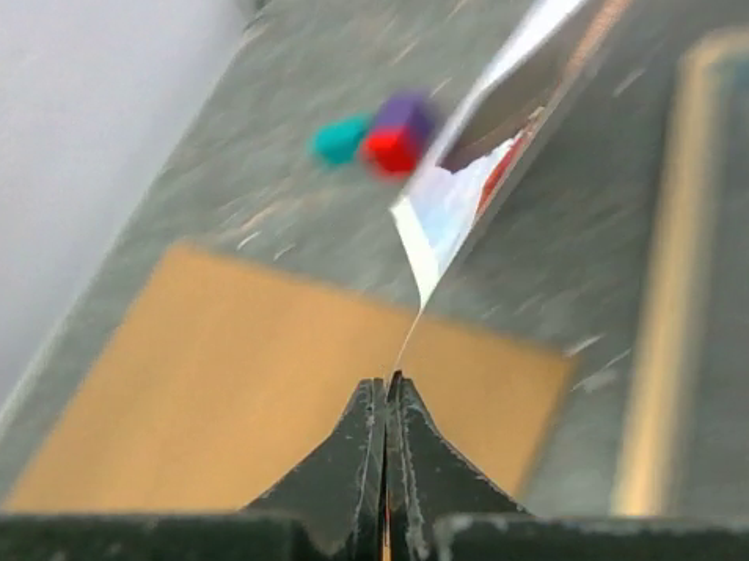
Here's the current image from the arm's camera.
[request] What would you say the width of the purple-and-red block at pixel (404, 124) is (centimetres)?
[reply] 4.7
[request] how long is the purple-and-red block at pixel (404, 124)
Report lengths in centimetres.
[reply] 6.7
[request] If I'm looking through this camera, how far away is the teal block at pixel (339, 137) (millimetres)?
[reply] 549
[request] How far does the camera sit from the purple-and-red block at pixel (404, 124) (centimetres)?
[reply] 51.0
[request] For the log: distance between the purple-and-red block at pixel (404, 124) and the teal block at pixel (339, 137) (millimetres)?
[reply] 65
